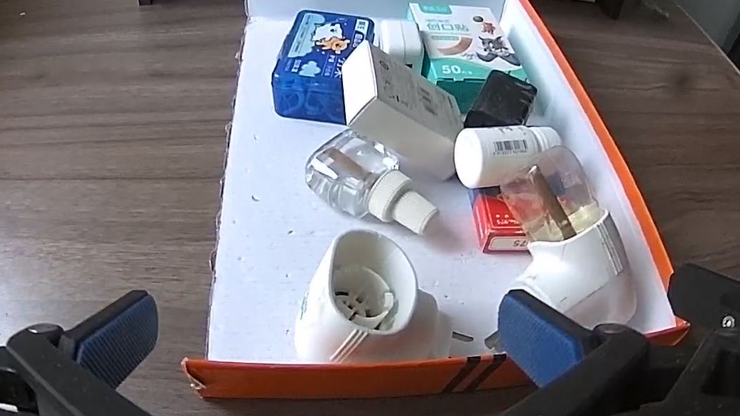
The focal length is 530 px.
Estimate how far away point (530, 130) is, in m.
0.272
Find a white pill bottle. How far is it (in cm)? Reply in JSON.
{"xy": [502, 152], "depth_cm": 26.2}
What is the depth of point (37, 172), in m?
0.305
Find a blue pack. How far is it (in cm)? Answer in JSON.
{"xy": [310, 63], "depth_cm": 33.2}
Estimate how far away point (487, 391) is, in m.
0.226
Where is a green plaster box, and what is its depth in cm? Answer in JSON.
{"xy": [464, 38], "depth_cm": 36.3}
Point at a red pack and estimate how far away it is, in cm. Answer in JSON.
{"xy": [502, 223], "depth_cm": 26.7}
